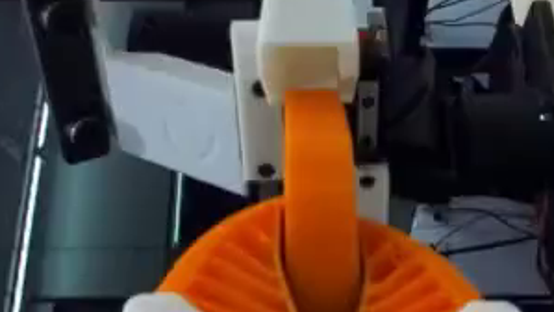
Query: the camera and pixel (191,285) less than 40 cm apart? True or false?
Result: true
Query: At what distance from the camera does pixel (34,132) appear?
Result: 326.8 cm
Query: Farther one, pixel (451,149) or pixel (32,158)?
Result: pixel (32,158)
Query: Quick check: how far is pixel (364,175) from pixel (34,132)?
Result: 318.8 cm
